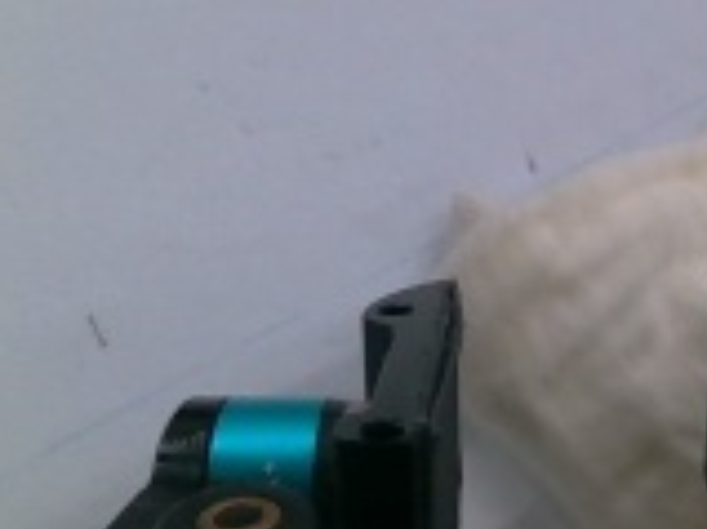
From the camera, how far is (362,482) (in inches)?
2.85

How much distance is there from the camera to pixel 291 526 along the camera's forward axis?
0.070 m

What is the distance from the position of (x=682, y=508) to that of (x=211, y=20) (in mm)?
108

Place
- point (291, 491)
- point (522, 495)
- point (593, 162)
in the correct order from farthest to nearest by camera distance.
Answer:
1. point (593, 162)
2. point (522, 495)
3. point (291, 491)

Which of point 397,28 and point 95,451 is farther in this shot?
point 397,28

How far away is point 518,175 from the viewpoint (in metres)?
0.141

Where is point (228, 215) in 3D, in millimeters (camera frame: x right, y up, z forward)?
(-17, 7, 138)

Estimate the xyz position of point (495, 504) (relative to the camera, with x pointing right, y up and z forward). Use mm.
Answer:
(17, -29, 113)

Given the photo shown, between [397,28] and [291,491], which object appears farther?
[397,28]

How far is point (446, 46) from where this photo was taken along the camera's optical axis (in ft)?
0.513

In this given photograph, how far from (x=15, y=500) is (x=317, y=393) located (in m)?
0.037

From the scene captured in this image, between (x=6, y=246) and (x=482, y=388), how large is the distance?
6.9cm

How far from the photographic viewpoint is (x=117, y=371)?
12.6cm

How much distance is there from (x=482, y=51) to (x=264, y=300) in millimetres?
57

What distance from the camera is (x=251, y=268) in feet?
0.438

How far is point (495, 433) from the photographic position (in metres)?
0.101

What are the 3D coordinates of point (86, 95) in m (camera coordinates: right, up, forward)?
(-0.039, 0.025, 0.152)

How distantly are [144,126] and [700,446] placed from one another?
9.2 cm

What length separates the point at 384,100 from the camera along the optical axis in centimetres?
15.0

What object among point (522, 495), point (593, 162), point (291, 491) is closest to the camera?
point (291, 491)

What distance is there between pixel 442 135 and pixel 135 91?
1.83 inches

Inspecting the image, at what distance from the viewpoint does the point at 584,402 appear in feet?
0.335
